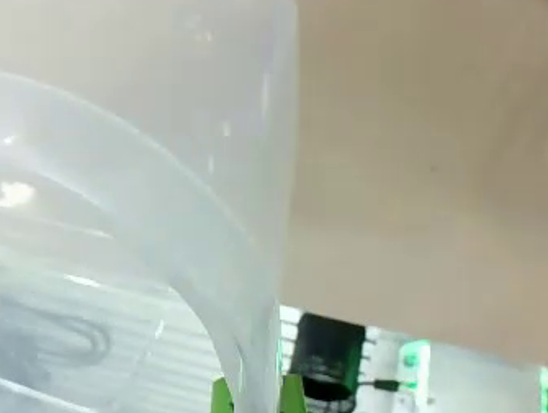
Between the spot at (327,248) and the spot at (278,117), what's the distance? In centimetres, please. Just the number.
10.6
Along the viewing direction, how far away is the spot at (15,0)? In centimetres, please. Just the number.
34.5
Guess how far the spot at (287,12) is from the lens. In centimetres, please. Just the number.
32.6
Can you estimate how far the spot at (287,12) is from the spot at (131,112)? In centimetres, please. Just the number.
11.9
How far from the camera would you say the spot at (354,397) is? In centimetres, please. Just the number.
63.0
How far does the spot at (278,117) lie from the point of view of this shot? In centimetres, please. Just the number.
36.1
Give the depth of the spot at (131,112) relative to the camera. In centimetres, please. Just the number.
37.1
